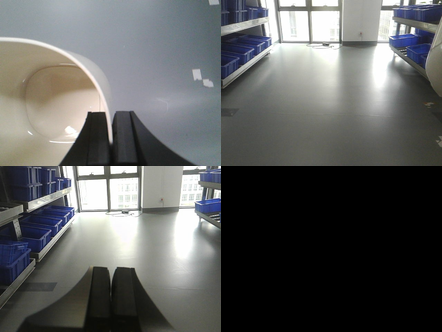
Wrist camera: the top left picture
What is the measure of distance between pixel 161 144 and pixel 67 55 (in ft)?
0.229

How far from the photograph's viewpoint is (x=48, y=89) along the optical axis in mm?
181

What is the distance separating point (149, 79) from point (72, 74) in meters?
0.988

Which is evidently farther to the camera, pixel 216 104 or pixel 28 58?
pixel 216 104

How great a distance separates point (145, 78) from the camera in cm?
111.9

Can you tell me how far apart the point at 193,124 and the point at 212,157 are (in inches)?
8.22

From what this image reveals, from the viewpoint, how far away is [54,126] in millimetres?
184

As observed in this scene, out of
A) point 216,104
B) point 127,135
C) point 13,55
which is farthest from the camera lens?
point 216,104

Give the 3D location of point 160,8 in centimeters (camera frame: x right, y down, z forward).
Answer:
(35.4, -48.2, 121.0)

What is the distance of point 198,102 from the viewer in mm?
1074

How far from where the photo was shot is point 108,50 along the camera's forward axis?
1171 mm

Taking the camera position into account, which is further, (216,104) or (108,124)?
(216,104)

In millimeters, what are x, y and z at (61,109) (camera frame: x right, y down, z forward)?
(-52, 35, 184)

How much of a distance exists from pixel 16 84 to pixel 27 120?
0.043 m

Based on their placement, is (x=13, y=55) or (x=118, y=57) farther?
(x=118, y=57)

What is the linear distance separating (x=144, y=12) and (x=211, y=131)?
882mm

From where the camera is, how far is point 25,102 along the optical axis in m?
0.187

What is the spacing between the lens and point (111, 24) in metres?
1.215

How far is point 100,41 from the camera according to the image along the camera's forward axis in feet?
3.901

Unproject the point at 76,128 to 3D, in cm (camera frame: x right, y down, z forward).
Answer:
(-3.5, 5.4, 18.1)

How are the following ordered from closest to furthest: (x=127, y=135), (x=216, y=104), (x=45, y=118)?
(x=127, y=135) < (x=45, y=118) < (x=216, y=104)

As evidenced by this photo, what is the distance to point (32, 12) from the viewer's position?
1.283m

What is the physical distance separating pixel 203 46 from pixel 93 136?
4.045 feet
